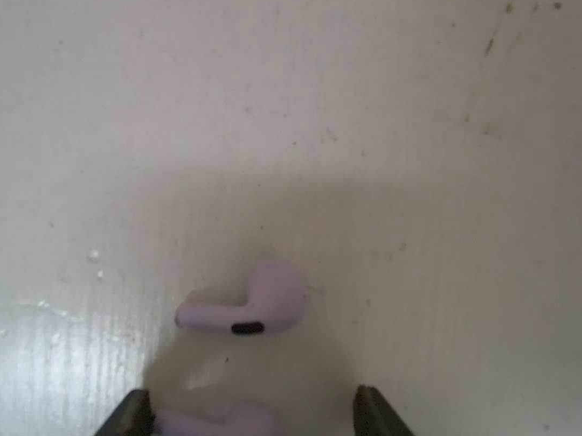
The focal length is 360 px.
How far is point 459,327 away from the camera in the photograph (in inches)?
4.16

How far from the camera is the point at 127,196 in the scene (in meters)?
0.088

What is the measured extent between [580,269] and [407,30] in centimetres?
7.6

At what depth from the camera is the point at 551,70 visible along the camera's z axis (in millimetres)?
100

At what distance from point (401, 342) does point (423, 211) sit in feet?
0.111

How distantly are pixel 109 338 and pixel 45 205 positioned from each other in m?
0.036

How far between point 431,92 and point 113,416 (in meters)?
0.104

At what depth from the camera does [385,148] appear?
0.317ft

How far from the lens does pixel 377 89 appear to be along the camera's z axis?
94 mm

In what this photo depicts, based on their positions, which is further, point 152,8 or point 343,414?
point 343,414

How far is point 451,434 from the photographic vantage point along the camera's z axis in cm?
10.9

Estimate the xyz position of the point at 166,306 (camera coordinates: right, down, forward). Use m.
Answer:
(-0.033, 0.022, 0.094)

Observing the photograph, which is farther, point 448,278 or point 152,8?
point 448,278

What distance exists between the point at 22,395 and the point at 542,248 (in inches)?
5.65

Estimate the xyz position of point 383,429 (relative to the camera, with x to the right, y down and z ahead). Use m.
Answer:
(0.019, 0.042, 0.082)

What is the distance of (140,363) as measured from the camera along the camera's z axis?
96mm

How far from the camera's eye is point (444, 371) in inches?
4.21

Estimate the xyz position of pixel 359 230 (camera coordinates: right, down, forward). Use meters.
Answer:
(0.018, 0.003, 0.099)

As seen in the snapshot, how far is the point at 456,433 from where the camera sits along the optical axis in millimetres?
109

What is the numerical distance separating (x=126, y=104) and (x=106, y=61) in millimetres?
11
